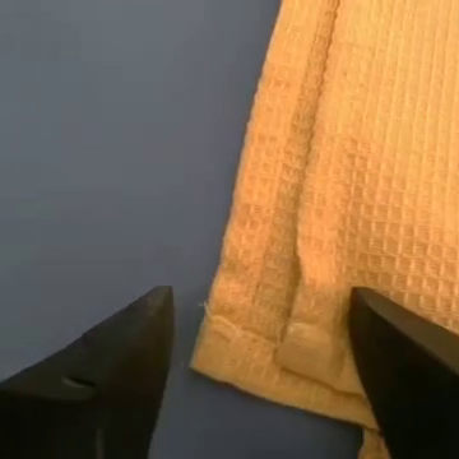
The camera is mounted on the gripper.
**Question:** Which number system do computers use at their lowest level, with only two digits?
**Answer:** Binary

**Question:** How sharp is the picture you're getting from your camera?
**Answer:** Somewhat soft and slightly blurry

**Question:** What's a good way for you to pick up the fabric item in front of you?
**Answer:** Pinch an edge or corner between the fingers and lift slowly so the layers don't slip apart.

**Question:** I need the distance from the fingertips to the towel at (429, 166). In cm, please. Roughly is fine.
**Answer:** 6 centimetres

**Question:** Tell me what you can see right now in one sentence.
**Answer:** A folded yellow-orange cloth with a waffle texture lies on a plain blue-grey surface, with my two dark gripper fingers at the bottom of the view.

